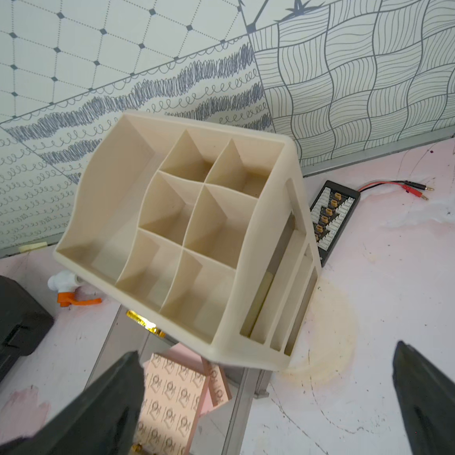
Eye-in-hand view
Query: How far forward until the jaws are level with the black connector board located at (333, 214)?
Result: Around 36 cm.
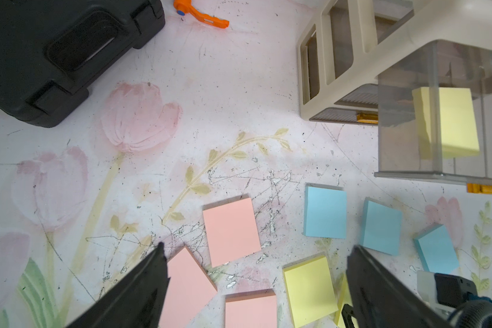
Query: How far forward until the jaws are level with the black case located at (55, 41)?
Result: Around 21 cm.
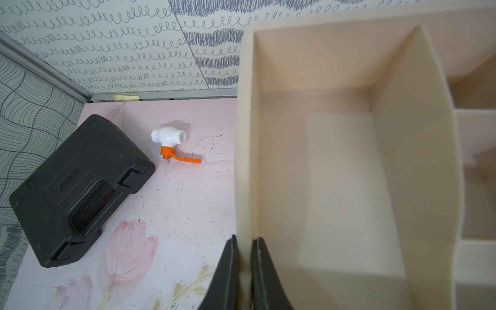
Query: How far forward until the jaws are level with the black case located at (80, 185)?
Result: Around 21 cm.
